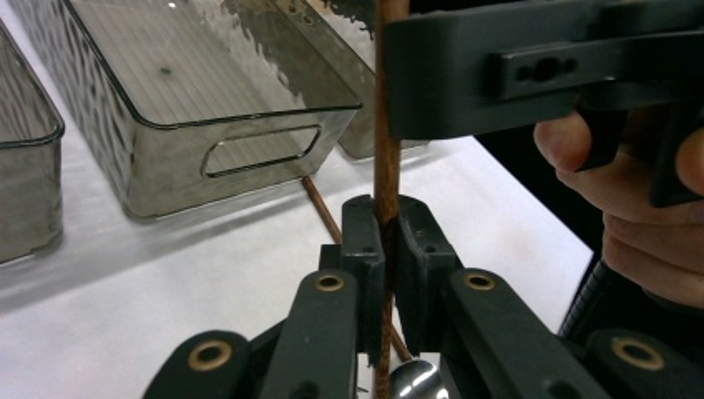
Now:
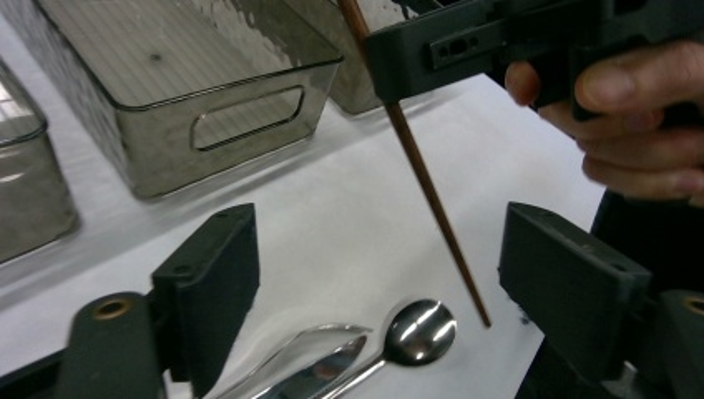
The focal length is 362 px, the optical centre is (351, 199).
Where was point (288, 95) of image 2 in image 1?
[302, 132]
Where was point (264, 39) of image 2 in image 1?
[280, 72]
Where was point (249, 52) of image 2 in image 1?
[261, 82]
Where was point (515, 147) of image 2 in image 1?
[500, 210]
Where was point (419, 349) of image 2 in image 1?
out of view
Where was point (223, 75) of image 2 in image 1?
[231, 100]
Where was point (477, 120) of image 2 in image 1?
[467, 180]
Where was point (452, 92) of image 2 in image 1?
[445, 149]
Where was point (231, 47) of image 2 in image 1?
[242, 73]
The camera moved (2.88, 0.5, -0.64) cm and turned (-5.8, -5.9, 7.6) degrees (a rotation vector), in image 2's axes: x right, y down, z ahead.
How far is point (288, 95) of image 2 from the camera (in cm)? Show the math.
In image 1: (302, 132)
Lens distortion: small
Corrected for the turn = (302, 132) rotated by (5.8, 5.9, -7.6) degrees = (328, 99)
Shift in x = 328 - 288 = 40 px
Pixels from centre = 328 - 351 = -23 px
Depth = (focal length * move right - pixels from centre * move ahead) / shift = (362 * 2.88 - (-23) * (-0.64)) / 40 = (1042.56 - 14.72) / 40 = 1027.84 / 40 = 25.7 cm
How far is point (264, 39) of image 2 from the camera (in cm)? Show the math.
In image 1: (280, 72)
Lens distortion: small
Corrected for the turn = (280, 72) rotated by (5.8, 5.9, -7.6) degrees = (297, 40)
Shift in x = 297 - 264 = 33 px
Pixels from centre = 297 - 351 = -54 px
Depth = (focal length * move right - pixels from centre * move ahead) / shift = (362 * 2.88 - (-54) * (-0.64)) / 33 = (1042.56 - 34.56) / 33 = 1008 / 33 = 30.5 cm
